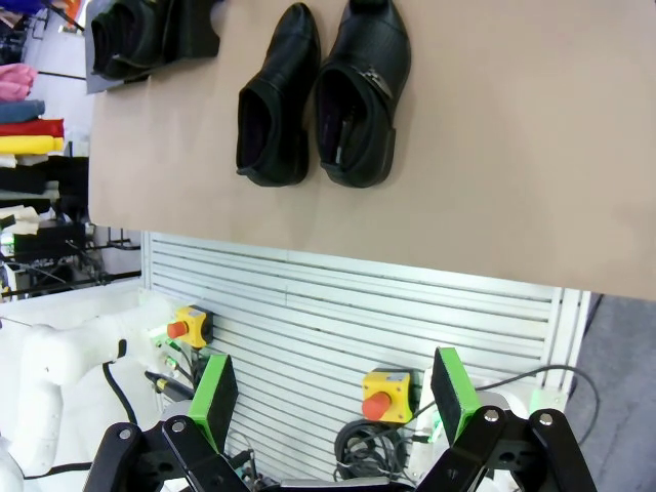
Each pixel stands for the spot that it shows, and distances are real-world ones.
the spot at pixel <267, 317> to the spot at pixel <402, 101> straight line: 0.508m
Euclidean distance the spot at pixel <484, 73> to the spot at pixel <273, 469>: 0.932m
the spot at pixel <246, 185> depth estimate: 0.567m
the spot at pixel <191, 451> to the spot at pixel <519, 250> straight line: 0.389m
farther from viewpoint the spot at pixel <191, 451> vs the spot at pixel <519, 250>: the spot at pixel <519, 250>
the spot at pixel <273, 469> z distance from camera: 0.824m
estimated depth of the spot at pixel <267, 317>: 0.760m
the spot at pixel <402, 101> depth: 0.427m
